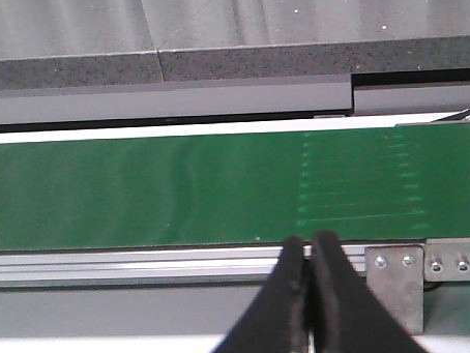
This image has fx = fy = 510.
Q: Quick check: if the gripper pushes 0.34 meters straight ahead, do the fingertips go beyond the metal bracket at (394, 267)?
A: yes
Q: Which way must the metal bracket at (394, 267) move, left or right in the image, to line up with the gripper?
A: left
